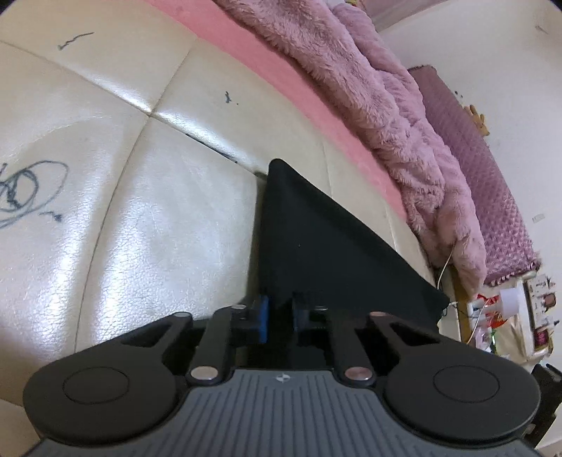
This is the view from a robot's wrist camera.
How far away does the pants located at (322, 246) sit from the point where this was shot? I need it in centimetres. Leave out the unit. 20.9
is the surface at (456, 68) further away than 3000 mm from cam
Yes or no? no
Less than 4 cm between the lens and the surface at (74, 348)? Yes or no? no
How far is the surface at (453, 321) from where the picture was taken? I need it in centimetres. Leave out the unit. 57.9
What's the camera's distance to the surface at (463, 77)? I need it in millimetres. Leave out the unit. 1590
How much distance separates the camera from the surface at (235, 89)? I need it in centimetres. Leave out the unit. 21.8
